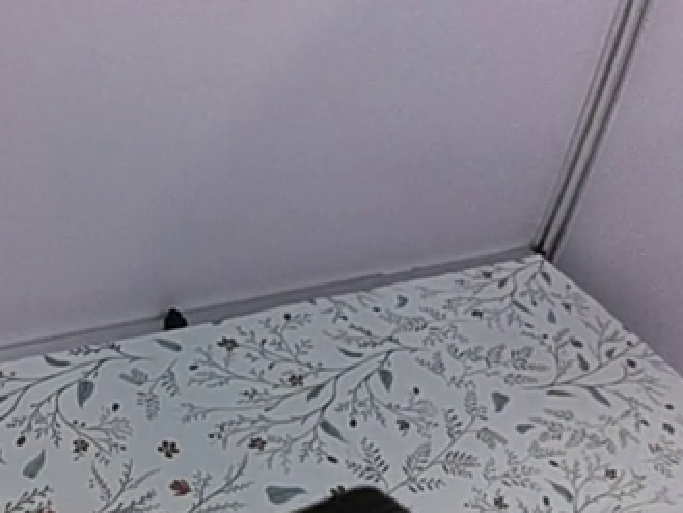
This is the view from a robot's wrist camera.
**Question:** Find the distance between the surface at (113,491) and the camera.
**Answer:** Roughly 49.1 cm.

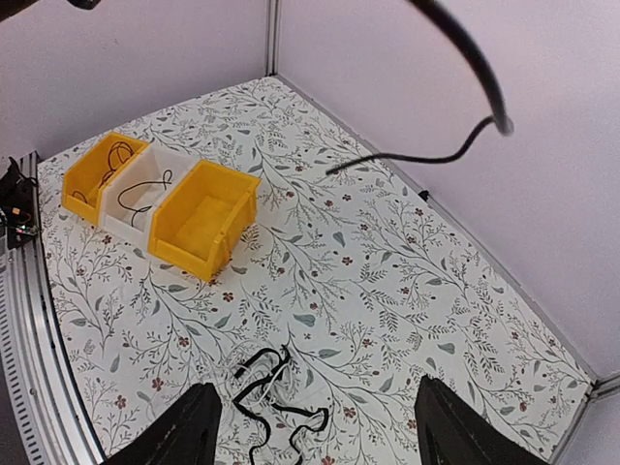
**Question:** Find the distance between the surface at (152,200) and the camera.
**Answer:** Roughly 57.6 cm.

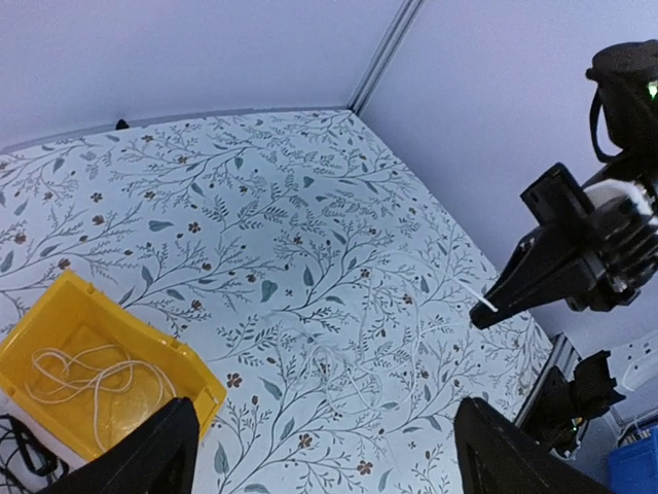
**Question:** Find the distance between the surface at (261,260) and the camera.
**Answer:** Roughly 44.0 cm.

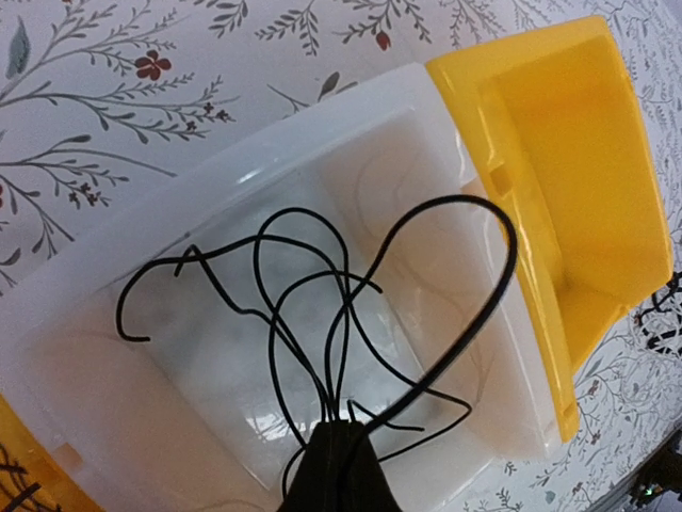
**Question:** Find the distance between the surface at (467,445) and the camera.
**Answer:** Roughly 15.2 cm.

